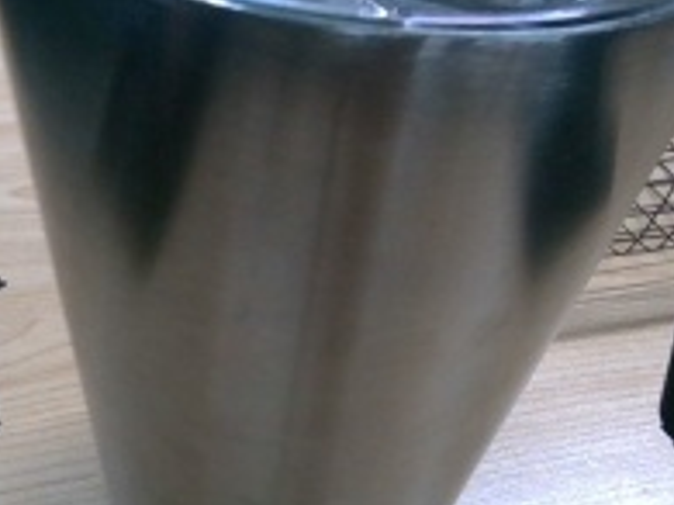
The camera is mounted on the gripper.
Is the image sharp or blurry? Somewhat blurry
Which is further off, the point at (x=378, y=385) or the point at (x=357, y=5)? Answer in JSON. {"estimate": "point at (x=378, y=385)"}
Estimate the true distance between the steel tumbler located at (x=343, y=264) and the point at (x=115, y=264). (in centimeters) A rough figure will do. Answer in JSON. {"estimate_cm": 3}
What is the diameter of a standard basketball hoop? 18 inches (about 46 cm)
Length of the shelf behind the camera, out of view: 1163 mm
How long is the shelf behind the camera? The shelf behind the camera is 1163 mm long.
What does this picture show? A close-up of a shiny metal cup on a light wood-grain surface, with some black mesh visible at the right edge.
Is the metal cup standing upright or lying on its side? Standing upright
